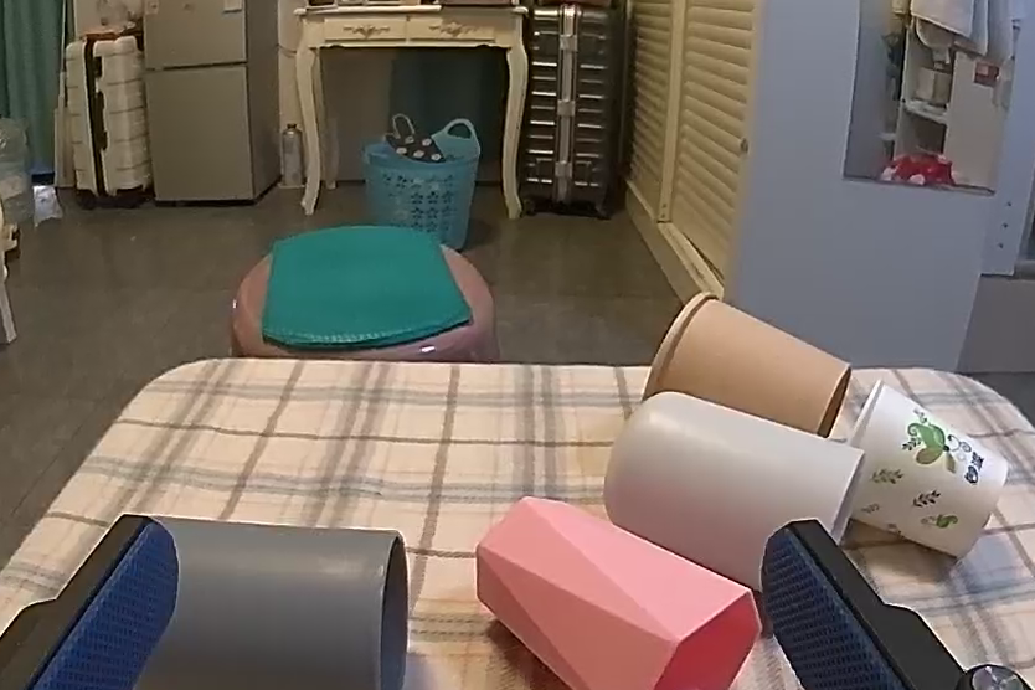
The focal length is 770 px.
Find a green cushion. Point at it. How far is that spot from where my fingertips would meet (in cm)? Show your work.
Where the fingertips would meet: pixel (464, 515), depth ≈ 13.1 cm
Green cushion: pixel (346, 284), depth ≈ 73.7 cm
Forward = object depth - fingertip depth = 73.7 - 13.1 = 60.6 cm
Right of the fingertips ≈ -11.5 cm
Down from the fingertips ≈ -6.5 cm
Distance = √(forward² + right² + down²) = √(60.6² + (-11.5)² + (-6.5)²) = 62.0 cm
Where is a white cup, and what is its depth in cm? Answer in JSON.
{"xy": [932, 485], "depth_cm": 29.4}
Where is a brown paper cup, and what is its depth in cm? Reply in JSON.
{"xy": [726, 356], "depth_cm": 35.7}
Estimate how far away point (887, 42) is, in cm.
126.2
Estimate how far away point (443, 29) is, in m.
2.35
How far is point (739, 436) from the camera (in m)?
0.30
